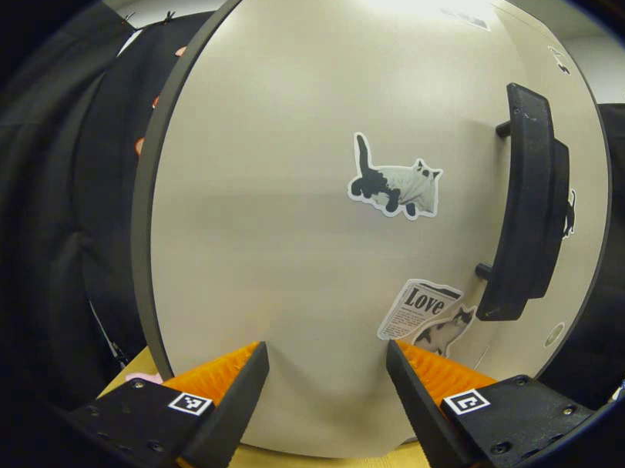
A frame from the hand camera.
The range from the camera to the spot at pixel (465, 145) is 5 inches.
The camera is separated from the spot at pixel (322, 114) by 5 inches.
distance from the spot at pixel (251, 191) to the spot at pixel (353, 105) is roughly 3 inches
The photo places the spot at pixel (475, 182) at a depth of 5 inches.
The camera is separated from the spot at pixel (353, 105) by 5 inches.
